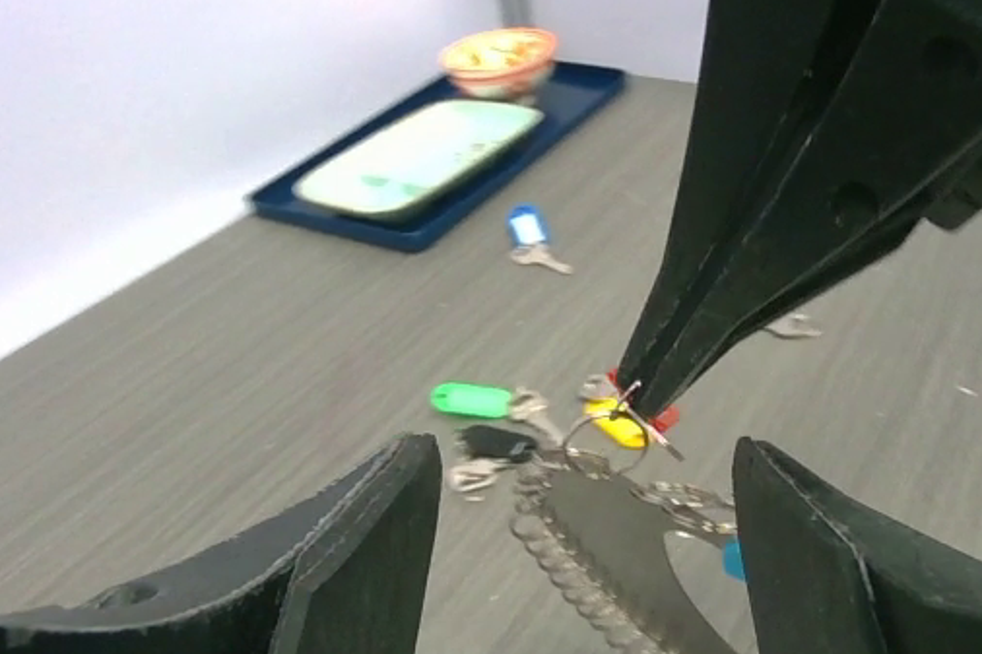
How far laterally do the gripper fingers have to travel to be aligned with the black-tagged key?
Answer:
left: 5.7 centimetres
What's the approach distance from the fingertips to the black-tagged key?
Answer:
15.5 centimetres
